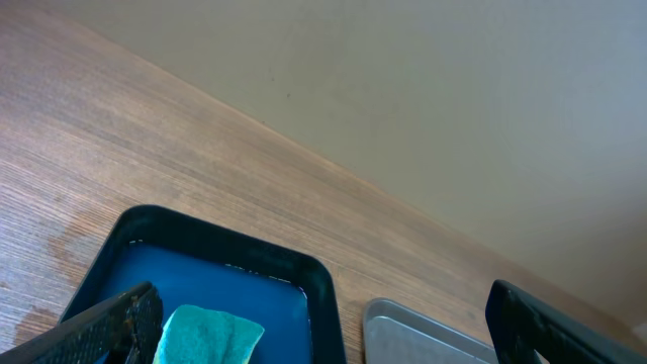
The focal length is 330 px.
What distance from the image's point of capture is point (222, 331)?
0.222m

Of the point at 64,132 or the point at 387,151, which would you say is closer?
the point at 64,132

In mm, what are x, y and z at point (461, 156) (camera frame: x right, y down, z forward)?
(263, -51, 629)

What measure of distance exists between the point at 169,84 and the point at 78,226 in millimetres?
336

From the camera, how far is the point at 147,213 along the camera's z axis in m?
0.259

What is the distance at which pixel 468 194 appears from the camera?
0.671 meters

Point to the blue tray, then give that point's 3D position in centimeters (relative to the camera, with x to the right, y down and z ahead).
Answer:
(211, 273), at (-9.9, 8.0, 28.8)

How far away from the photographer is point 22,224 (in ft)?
0.782

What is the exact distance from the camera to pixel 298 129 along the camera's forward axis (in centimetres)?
61.1

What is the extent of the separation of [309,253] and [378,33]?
1.192ft

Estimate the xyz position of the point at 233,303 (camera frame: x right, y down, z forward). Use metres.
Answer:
(-0.077, 0.102, 0.277)

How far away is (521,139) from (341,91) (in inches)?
13.69

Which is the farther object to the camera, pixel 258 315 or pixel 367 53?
pixel 367 53

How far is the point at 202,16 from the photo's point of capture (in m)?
0.518

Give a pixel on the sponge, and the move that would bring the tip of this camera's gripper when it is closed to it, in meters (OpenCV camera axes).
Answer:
(207, 334), offset (-0.076, 0.066, 0.120)

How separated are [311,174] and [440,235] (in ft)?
0.966

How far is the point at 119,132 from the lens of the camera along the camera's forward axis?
14.76 inches

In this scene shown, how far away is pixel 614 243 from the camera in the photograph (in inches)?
28.51
